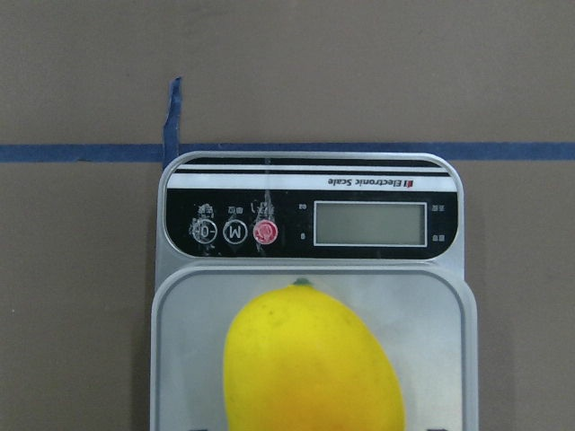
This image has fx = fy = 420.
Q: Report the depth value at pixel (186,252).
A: From the look of it, pixel (186,252) is 20.1 cm from the camera.
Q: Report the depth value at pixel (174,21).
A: From the look of it, pixel (174,21) is 22.8 cm from the camera.
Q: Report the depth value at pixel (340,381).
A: From the look of it, pixel (340,381) is 16.0 cm from the camera.
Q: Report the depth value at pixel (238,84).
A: From the look of it, pixel (238,84) is 22.6 cm from the camera.
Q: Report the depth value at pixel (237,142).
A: From the look of it, pixel (237,142) is 22.5 cm from the camera.
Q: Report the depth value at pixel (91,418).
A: From the look of it, pixel (91,418) is 21.9 cm from the camera.
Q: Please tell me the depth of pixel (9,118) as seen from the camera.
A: The distance between the lens and pixel (9,118) is 22.7 cm.
